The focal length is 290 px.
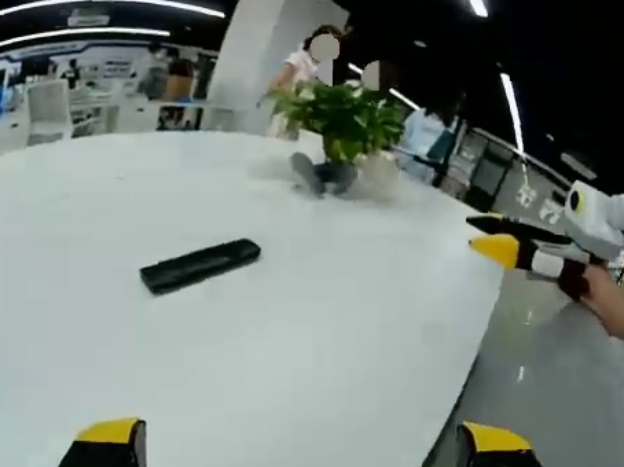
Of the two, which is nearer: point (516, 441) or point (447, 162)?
point (516, 441)

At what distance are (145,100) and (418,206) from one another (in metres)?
2.466

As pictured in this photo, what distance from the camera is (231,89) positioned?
9.405ft

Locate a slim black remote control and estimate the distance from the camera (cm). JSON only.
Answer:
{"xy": [199, 265], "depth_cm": 29.1}

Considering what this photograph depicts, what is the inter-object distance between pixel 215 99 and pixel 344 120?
2.972 m

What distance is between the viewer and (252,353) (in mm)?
226

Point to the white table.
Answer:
(29, 341)

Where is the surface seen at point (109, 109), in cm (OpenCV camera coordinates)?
(-173.4, -118.1, 193.0)

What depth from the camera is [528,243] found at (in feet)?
0.782

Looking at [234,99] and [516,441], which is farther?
[234,99]

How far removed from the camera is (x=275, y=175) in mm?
719

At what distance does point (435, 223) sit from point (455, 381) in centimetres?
60.6

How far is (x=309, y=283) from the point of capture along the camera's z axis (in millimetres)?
345

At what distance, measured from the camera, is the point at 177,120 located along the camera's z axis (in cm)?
289.0

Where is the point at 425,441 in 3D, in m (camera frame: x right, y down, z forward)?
(0.098, 0.170, 0.184)

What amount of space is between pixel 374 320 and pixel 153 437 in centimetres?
25.6

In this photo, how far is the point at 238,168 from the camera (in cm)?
69.2

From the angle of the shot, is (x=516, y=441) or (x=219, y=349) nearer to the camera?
(x=516, y=441)

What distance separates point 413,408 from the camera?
21.4 centimetres
